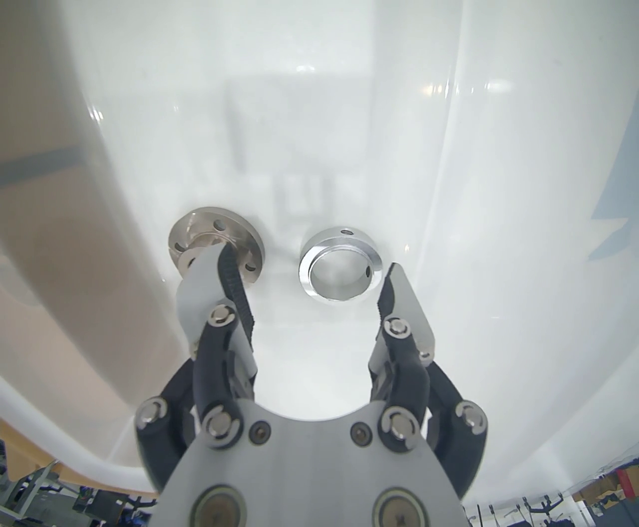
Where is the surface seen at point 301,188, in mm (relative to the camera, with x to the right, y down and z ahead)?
(-5, -42, 127)

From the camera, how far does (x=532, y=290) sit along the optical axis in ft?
0.53

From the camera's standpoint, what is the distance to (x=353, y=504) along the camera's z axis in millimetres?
46

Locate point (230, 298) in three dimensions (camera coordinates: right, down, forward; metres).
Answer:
(-0.033, 0.013, 0.098)

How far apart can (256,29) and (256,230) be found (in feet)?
0.29

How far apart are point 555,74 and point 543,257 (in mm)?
105

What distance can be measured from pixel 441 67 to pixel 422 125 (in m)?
0.02

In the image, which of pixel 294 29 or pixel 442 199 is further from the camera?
pixel 442 199

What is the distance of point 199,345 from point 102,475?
105 mm

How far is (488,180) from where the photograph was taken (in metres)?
0.12

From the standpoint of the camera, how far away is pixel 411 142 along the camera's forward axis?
11.5cm

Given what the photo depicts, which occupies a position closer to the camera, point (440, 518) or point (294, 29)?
point (440, 518)

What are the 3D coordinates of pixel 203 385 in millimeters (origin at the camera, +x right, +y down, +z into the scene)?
(-32, 35, 69)

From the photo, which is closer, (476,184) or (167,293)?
(476,184)

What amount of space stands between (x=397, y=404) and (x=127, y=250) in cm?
15.9

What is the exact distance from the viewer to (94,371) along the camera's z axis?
112mm

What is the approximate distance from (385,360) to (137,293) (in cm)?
14.9

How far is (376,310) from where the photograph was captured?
173mm

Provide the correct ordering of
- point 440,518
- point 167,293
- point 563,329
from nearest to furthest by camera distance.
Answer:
point 440,518 → point 167,293 → point 563,329

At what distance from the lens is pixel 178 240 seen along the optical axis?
0.13m

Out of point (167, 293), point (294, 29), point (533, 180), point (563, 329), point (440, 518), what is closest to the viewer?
point (440, 518)

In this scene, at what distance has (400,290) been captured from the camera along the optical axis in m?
0.11

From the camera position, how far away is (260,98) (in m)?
0.10
